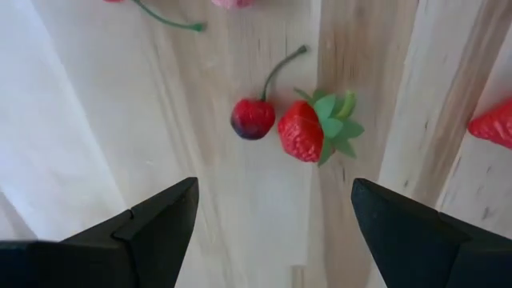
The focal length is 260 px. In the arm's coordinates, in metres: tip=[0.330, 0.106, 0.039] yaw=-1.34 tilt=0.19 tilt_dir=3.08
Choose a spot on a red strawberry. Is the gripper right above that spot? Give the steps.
Red strawberry: at (304, 131)
Spot straight below the gripper: (280, 147)
Gap right in the image ≈ 0.011 m
Gap up in the image ≈ 0.013 m
Image right, in the arm's axes = (cos(yaw), sin(yaw)) = (cos(-1.34), sin(-1.34)) = (0.229, -0.973)
Image up, in the arm's axes = (-sin(yaw), cos(yaw)) = (0.973, 0.229)
Move = gap right × image right + gap up × image up = 0.011 × (0.229, -0.973) + 0.013 × (0.973, 0.229) = (0.015, -0.008) m
Goal = tip + move = (0.330, 0.106) + (0.015, -0.008) = (0.345, 0.098) m
Length of the move = √(0.015² + (-0.008)²) = 0.017 m
Lined up (within 0.02 m)? 0.017 < 0.02, so yes
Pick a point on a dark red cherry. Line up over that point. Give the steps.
Dark red cherry: at (254, 118)
Spot straight below the gripper: (280, 147)
Gap right in the image ≈ -0.014 m
Gap up in the image ≈ 0.016 m
Image right, in the arm's axes = (cos(yaw), sin(yaw)) = (cos(-1.34), sin(-1.34)) = (0.229, -0.973)
Image up, in the arm's axes = (-sin(yaw), cos(yaw)) = (0.973, 0.229)
Move = gap right × image right + gap up × image up = -0.014 × (0.229, -0.973) + 0.016 × (0.973, 0.229) = (0.012, 0.017) m
Goal = tip + move = (0.330, 0.106) + (0.012, 0.017) = (0.342, 0.123) m
Length of the move = √(0.012² + 0.017²) = 0.021 m
Already lined up (within 0.02 m)? 0.021 ≥ 0.02, so no
